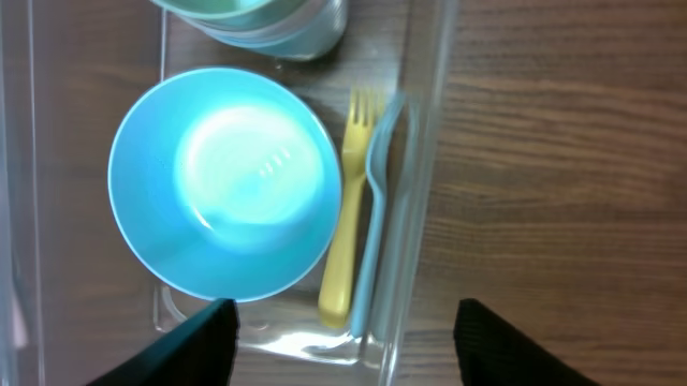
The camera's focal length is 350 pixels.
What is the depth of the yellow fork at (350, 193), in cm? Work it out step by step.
Actual span ≈ 16.3 cm
Opposite edges: (330, 326), (366, 90)
Span in pixels = √((366 - 330)² + (326 - 90)²) = 239 px
Distance from the camera = focal length × actual span / span in pixels = 350 × 16.3 / 239 = 23.9 cm
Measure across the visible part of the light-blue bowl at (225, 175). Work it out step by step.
Actual span ≈ 11.7 cm
Opposite edges: (109, 176), (340, 191)
Span in pixels = √((340 - 109)² + (191 - 176)²) = 231 px
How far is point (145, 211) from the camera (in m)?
0.192
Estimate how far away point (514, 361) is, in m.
0.063
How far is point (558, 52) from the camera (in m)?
0.205
